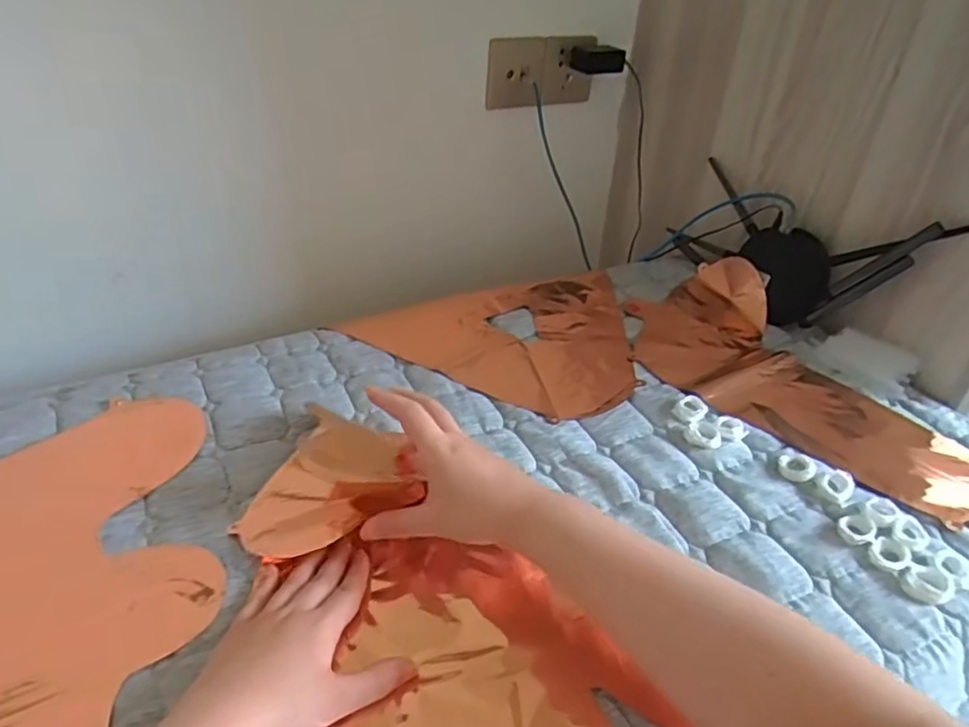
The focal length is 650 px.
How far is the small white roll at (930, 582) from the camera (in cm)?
49.4
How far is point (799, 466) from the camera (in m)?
0.59
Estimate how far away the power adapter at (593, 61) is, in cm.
92.4
